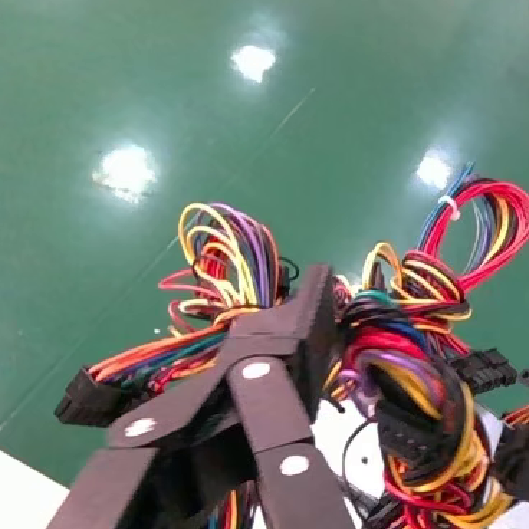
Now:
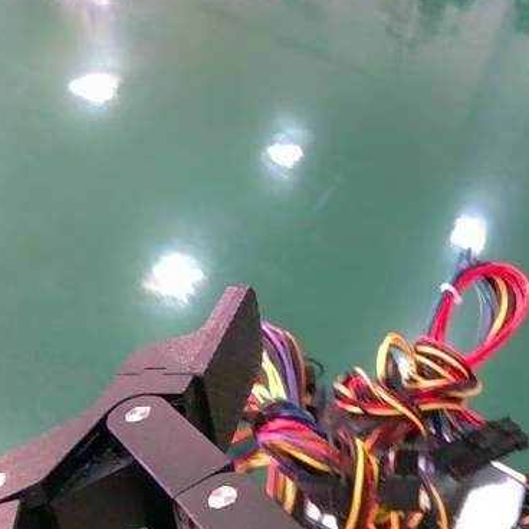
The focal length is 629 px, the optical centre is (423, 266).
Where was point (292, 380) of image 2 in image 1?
[264, 279]
